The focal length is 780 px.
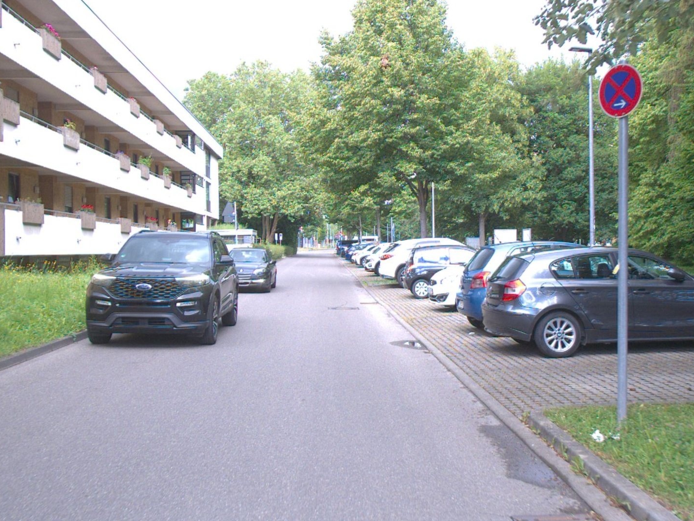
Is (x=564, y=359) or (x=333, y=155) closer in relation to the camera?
(x=564, y=359)

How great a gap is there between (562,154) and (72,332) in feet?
169

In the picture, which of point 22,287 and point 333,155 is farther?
point 333,155

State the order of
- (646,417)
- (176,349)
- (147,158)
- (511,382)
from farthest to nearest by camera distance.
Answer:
(147,158), (176,349), (511,382), (646,417)

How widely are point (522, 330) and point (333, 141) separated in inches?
802

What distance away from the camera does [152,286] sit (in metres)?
12.0

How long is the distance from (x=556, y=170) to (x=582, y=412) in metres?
55.8

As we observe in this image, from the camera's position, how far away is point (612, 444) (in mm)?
5680

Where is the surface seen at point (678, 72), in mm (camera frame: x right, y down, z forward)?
(12578, -6779, 29393)

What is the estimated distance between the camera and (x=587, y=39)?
4.40 m

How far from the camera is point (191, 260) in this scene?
13.7 meters

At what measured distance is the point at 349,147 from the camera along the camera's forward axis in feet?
102

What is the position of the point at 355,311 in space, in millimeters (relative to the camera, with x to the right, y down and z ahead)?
(201, 1206, 19697)

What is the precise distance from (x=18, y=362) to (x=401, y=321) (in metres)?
8.53

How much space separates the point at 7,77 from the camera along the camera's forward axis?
25.5 meters

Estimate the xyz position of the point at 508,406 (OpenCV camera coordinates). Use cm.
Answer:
(155, 134, 753)

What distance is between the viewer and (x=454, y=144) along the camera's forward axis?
2908 centimetres

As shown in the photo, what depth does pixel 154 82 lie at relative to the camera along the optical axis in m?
42.5

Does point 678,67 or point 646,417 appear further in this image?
point 678,67

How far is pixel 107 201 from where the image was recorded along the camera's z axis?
3876cm

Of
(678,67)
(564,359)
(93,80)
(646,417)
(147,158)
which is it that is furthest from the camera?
(147,158)

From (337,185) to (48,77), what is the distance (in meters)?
11.7

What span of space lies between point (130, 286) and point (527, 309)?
5940 mm
